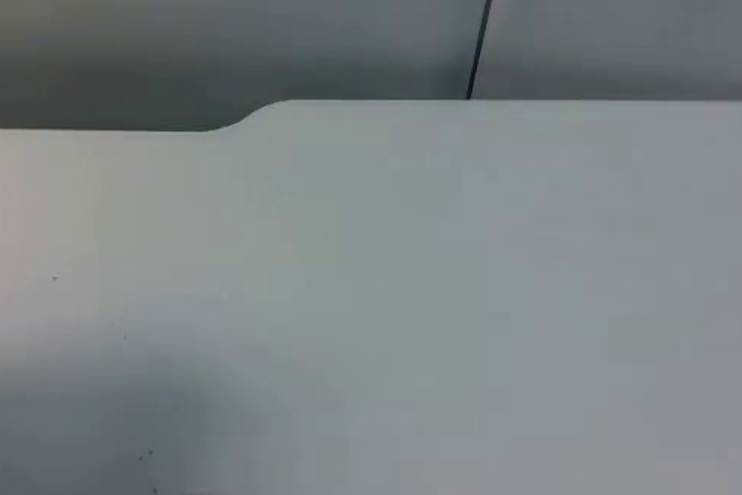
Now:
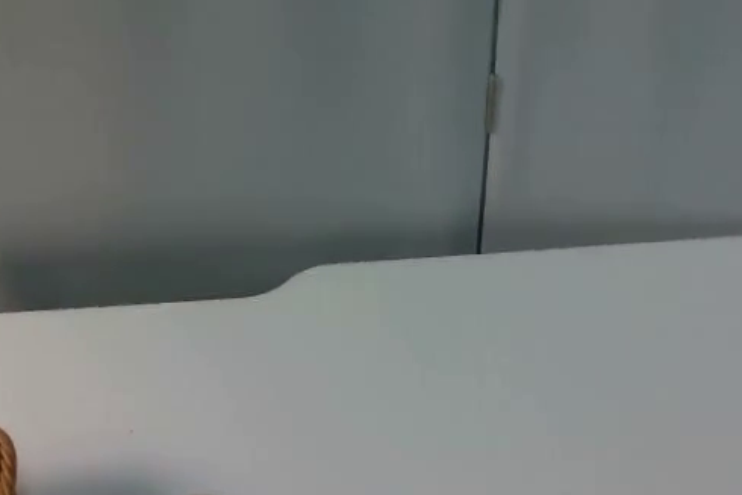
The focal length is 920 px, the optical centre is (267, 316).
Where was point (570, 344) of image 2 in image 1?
[562, 211]
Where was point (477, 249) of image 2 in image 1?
[467, 95]
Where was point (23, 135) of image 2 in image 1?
out of view
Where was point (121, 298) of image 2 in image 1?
[57, 123]
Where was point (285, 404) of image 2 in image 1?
[236, 260]
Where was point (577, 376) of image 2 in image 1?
[567, 248]
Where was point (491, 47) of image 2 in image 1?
out of view
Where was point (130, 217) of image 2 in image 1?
[68, 24]
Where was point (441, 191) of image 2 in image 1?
[434, 21]
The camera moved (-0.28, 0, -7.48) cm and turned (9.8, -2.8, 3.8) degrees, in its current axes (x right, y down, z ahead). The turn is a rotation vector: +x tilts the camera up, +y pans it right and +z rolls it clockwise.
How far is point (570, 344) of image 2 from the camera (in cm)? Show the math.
Match in image 1: (562, 211)
Lens distortion: small
Corrected for the turn = (562, 211) rotated by (-9.8, 2.8, -3.8) degrees = (608, 347)
Disparity in x = 608 - 570 = 38 px
Pixels from centre = 608 - 267 = 341 px
Depth = (focal length · move right - pixels from centre · move ahead) / disparity = (920 · (-0.28) - 341 · (-7.48)) / 38 = (-257.6 - (-2550.68)) / 38 = 2293.08 / 38 = 60.3 cm
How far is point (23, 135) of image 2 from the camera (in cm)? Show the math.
Match in image 1: out of view, so can't triangulate
Depth by eye ≈ 63.0 cm
